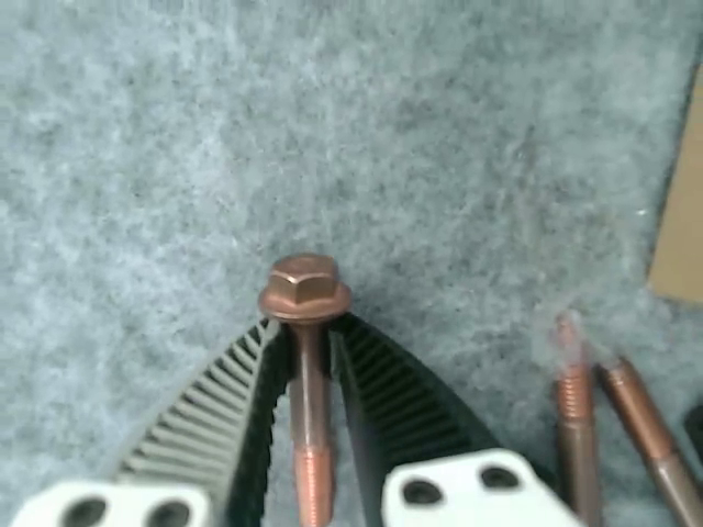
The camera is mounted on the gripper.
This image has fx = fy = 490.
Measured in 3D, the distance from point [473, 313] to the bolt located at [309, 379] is 46mm.
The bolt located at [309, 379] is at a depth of 117mm.
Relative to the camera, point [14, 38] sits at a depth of 112mm.
